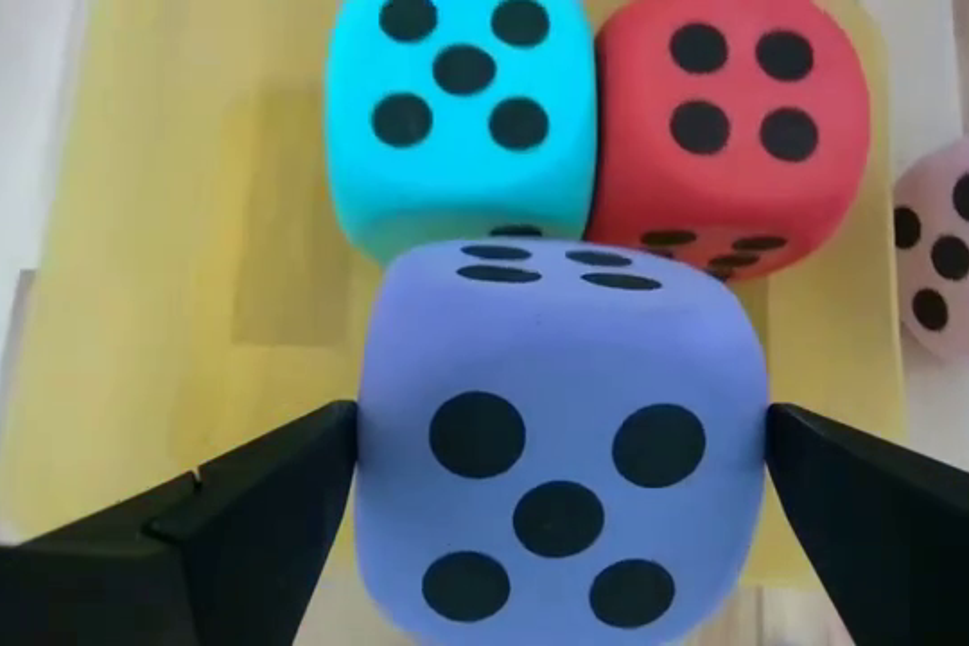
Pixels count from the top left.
**As seen in this image, should the gripper go down or up to get clear of the purple die seen at <566, 375>?**
Down

**Horizontally in the image, is the red die seen at <733, 83> on the left or the right of the cyan die seen at <458, 74>?**
Right

**Is the purple die seen at <566, 375> found to the left or right of the yellow tray seen at <203, 293> in this wrist-cam image?**
Right

